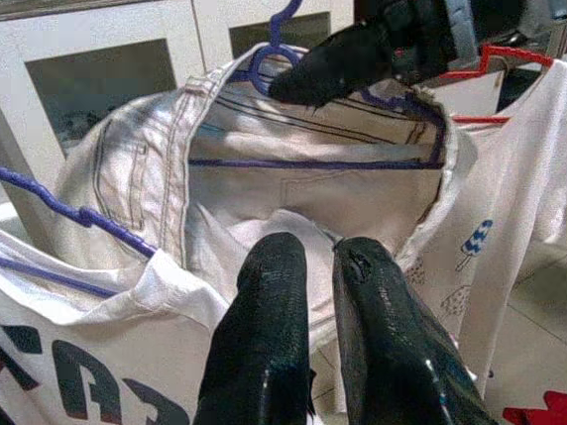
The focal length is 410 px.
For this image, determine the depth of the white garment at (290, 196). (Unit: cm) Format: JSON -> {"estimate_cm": 36.7}
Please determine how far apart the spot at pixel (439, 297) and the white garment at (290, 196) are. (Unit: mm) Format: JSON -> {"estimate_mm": 335}
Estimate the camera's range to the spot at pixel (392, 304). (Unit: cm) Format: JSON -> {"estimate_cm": 6.7}
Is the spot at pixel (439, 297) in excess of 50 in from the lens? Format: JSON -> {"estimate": false}
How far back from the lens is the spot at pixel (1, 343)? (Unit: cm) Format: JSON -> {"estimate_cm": 29.8}
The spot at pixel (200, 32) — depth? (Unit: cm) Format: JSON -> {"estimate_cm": 77.6}
